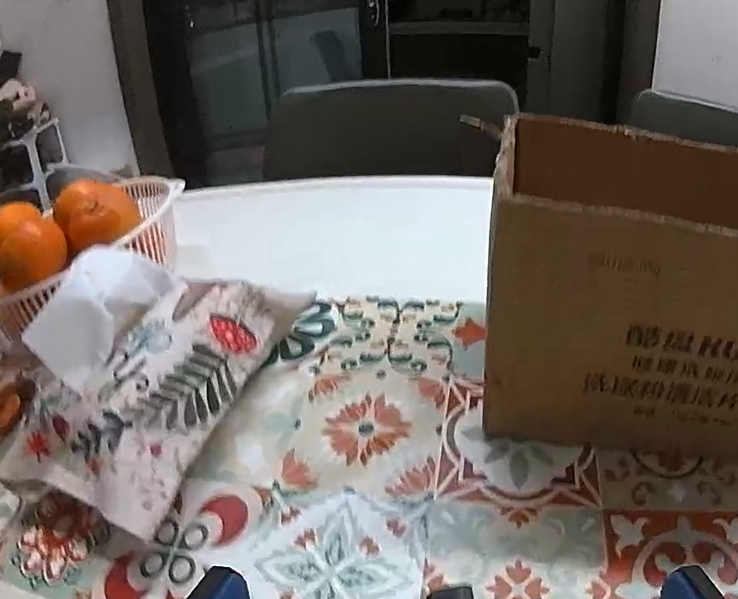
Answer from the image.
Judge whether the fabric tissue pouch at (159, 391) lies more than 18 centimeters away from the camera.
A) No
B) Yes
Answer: B) Yes
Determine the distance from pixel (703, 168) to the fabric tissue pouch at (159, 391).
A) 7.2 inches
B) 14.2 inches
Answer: B) 14.2 inches
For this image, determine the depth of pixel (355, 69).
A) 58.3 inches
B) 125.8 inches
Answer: A) 58.3 inches
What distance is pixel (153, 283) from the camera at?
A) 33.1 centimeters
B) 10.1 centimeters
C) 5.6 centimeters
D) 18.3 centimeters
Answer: A) 33.1 centimeters
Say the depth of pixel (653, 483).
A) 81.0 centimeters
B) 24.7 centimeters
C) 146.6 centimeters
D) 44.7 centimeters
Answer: B) 24.7 centimeters
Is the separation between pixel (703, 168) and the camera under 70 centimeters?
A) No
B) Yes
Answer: B) Yes
